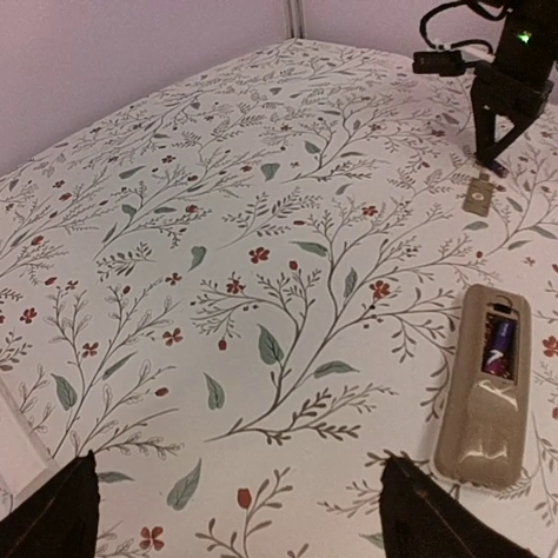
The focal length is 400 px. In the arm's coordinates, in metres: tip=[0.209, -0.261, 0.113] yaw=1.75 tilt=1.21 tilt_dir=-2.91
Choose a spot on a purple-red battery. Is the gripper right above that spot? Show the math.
Purple-red battery: pixel (502, 340)
Where the gripper would land: (269, 532)
Offset right in the picture: about 0.144 m
Offset up in the picture: about 0.085 m
Picture right, in the arm's axes = (cos(yaw), sin(yaw)) = (cos(1.75), sin(1.75)) = (-0.178, 0.984)
Picture up, in the arm's axes = (-sin(yaw), cos(yaw)) = (-0.984, -0.178)
Move = offset right * picture right + offset up * picture up = 0.144 * (-0.178, 0.984) + 0.085 * (-0.984, -0.178) = (-0.109, 0.127) m
Goal = tip + move = (0.209, -0.261) + (-0.109, 0.127) = (0.100, -0.134) m
Length of the move = sqrt((-0.109)^2 + 0.127^2) = 0.167 m
Lined up (within 0.02 m)? 0.167 >= 0.02, so no
